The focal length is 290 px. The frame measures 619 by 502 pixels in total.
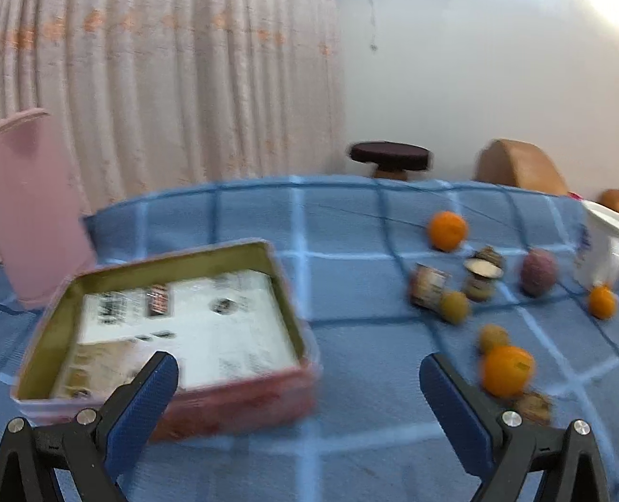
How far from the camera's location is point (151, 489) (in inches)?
4.03

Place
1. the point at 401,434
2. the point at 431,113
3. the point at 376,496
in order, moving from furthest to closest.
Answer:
the point at 431,113 > the point at 401,434 > the point at 376,496

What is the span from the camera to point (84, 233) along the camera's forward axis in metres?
0.305

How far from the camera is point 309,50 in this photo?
1.784 m

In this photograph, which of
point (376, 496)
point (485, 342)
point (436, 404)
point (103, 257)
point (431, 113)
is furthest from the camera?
point (431, 113)

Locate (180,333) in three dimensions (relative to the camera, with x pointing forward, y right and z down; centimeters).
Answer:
(21.7, -10.6, 6.7)

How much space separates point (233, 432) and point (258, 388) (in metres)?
0.043

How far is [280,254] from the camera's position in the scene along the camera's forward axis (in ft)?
1.053

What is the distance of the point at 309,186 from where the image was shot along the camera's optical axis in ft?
1.203

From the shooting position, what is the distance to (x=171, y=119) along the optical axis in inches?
40.37

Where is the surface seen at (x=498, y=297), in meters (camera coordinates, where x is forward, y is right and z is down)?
(0.248, 0.191, 0.043)

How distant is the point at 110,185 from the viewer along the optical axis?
0.844 m

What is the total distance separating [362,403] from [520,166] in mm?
1370

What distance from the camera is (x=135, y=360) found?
0.614 ft

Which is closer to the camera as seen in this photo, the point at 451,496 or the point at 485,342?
the point at 451,496

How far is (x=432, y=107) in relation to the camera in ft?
6.925

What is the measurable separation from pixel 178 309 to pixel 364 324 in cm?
16.2

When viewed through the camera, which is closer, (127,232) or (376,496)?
(376,496)

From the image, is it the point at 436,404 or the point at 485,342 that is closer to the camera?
the point at 436,404

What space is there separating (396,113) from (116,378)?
262.5 cm

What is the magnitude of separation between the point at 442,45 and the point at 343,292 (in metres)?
2.533

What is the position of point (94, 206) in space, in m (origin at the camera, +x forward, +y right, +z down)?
(0.828, -0.759, -0.173)

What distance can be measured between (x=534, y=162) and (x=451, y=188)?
45.11 inches
